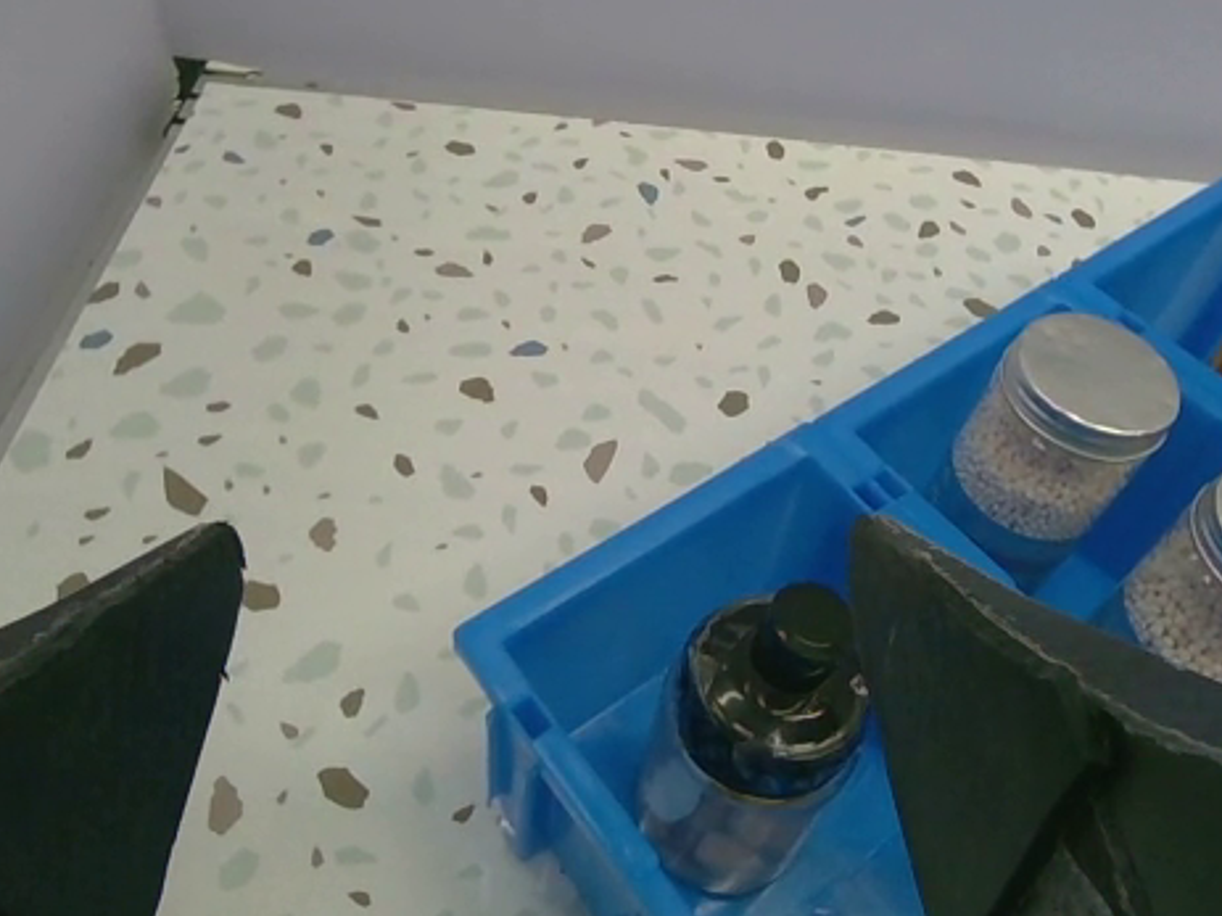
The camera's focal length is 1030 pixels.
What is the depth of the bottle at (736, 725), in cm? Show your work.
Real size ≈ 5.8 cm
Edge pixels: (665, 689), (842, 778)
Size in the image = sqrt((842 - 665)^2 + (778 - 689)^2) = 198 px
Distance = focal length * real size / size in the image = 1030 * 5.8 / 198 = 30.2 cm
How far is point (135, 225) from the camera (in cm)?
57.9
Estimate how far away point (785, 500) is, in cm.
37.6
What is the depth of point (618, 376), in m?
0.535
